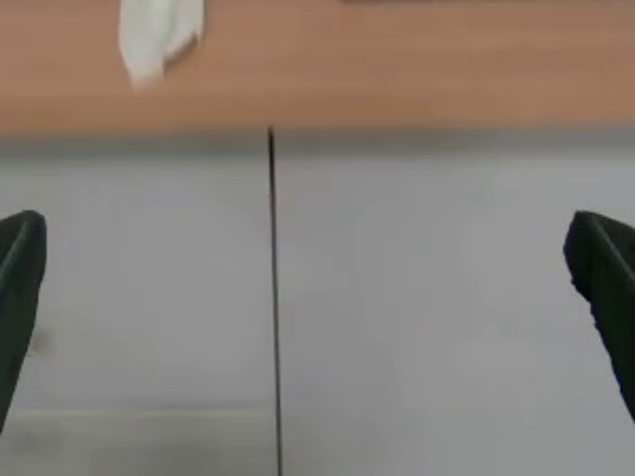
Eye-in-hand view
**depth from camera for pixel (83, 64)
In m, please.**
Roughly 0.310m

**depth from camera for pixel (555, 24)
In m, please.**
Roughly 0.350m

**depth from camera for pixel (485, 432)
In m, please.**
Roughly 0.519m

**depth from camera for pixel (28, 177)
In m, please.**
Roughly 0.331m

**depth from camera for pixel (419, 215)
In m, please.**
Roughly 0.363m

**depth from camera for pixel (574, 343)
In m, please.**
Roughly 0.446m

